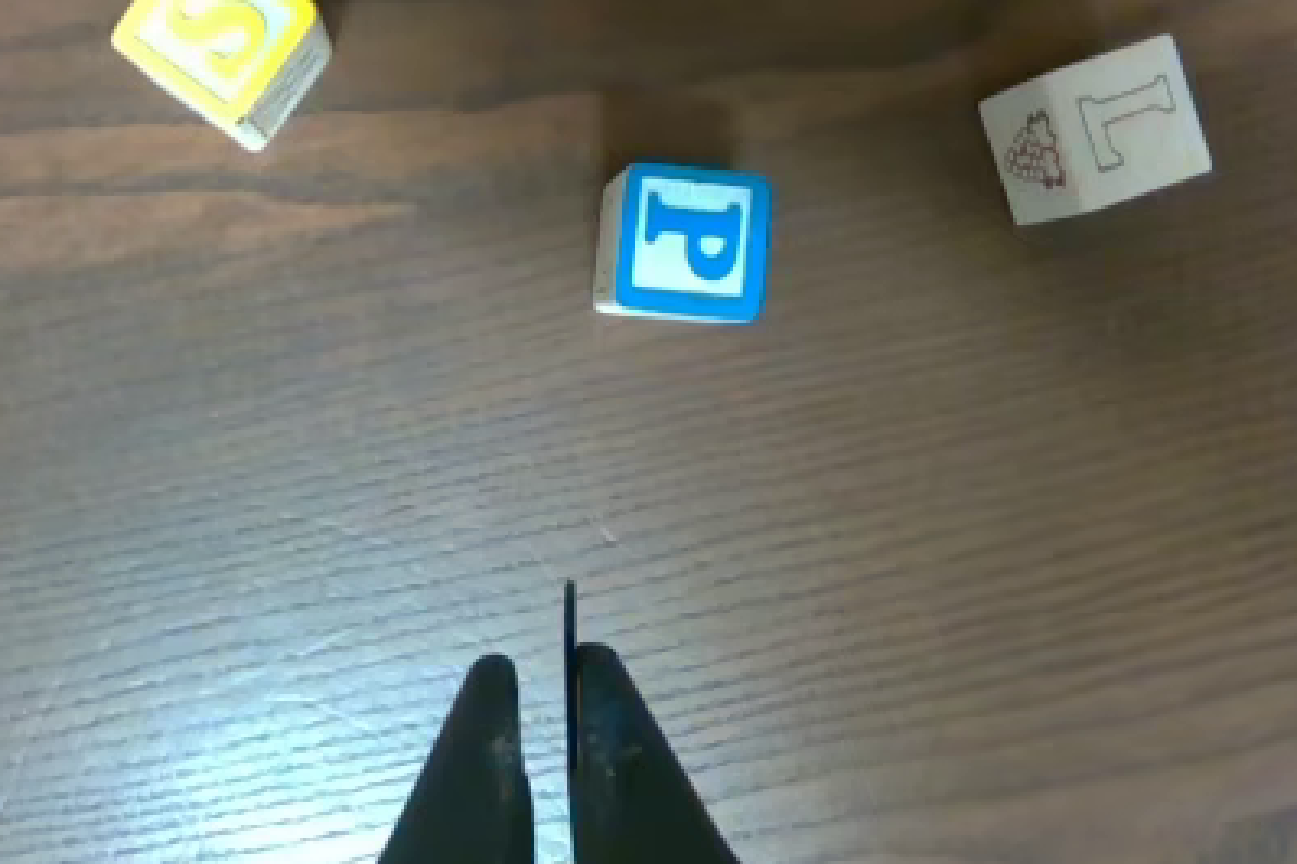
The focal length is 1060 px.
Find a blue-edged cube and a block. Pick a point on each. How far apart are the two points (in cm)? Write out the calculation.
Blue-edged cube: at (685, 216), depth ≈ 20.9 cm
Block: at (223, 37), depth ≈ 20.3 cm
Gap across the image ≈ 9.6 cm
Depth gap = 20.9 - 20.3 = 0.6 cm
Total distance = √(gap across the image² + depth gap²) = √(9.6² + 0.6²) = 9.6 cm
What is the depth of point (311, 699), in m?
0.236
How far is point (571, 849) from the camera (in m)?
0.064
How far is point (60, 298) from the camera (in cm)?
23.1
